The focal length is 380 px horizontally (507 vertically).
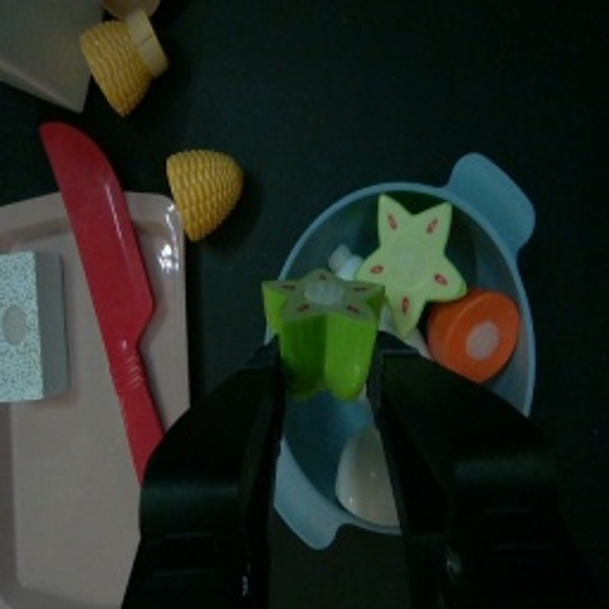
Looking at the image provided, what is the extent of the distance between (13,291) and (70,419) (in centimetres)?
7.1

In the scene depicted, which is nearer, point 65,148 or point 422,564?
point 422,564

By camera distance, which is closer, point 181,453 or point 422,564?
point 181,453

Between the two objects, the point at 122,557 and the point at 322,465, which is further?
the point at 122,557

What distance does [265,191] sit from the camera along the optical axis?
8.82 inches

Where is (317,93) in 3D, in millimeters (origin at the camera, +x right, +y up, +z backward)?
(7, 92, -218)

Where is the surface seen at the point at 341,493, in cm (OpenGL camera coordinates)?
(1.6, -6.6, -17.1)

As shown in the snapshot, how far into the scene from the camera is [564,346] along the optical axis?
0.667 ft

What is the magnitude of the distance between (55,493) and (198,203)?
0.183m

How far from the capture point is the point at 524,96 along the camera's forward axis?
0.202m

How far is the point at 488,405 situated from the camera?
0.085 meters

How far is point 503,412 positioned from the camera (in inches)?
3.22

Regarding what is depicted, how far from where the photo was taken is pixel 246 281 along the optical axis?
22.6 centimetres

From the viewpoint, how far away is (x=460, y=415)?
8.3 centimetres

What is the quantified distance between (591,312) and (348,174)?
5.70 inches

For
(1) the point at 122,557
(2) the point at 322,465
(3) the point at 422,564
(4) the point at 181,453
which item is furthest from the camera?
(1) the point at 122,557

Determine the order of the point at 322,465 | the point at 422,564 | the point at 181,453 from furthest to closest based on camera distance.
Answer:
1. the point at 322,465
2. the point at 422,564
3. the point at 181,453

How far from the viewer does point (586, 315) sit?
0.202m

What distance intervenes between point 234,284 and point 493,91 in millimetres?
168

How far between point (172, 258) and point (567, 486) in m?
0.251

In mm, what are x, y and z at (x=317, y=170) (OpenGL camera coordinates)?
(6, 58, -219)

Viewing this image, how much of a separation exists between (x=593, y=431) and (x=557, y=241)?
3.21 inches

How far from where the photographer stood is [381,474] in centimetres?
16.6
